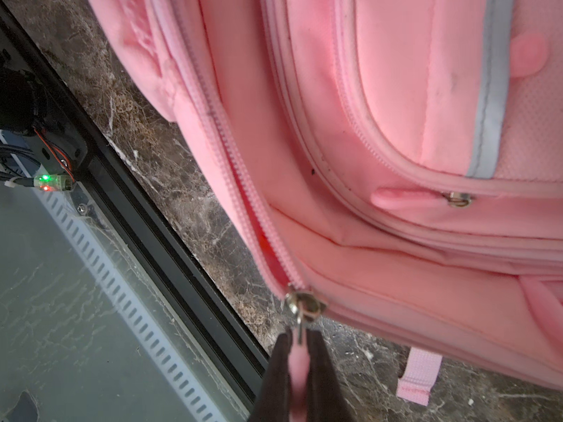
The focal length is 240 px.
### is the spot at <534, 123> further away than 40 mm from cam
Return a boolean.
True

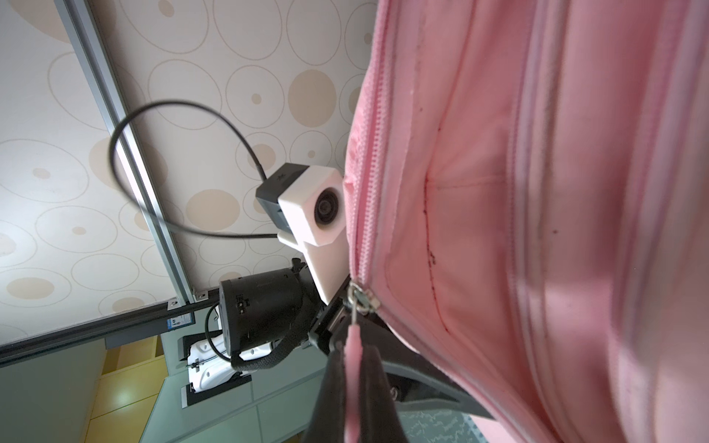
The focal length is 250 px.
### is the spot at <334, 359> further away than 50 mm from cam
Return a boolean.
True

